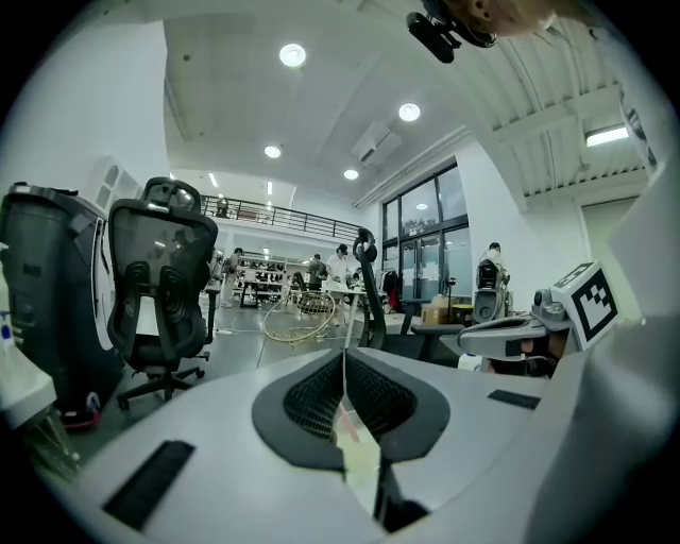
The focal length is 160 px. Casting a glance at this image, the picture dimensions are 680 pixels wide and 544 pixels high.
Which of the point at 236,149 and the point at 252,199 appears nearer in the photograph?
the point at 236,149

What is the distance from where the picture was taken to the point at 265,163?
464.2 cm

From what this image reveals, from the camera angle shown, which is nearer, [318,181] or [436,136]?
[436,136]

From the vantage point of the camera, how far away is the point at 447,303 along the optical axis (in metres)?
3.05

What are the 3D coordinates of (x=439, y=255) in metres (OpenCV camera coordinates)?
(2.693, -0.433, 3.996)

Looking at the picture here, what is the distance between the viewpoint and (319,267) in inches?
155.43

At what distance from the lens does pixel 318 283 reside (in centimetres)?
379.9

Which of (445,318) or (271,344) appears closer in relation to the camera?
(271,344)

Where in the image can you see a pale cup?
(361, 459)

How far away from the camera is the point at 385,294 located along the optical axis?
15.585ft

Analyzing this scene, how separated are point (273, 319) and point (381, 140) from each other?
5462 mm

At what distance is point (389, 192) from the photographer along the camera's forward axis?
5285 millimetres

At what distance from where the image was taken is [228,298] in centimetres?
361.9

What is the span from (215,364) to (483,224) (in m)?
4.72

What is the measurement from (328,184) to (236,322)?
229.10 inches

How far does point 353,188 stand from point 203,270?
22.050 ft

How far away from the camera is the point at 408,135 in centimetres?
363.8

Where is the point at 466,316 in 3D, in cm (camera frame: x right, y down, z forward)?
(256.9, 92.0, 272.6)
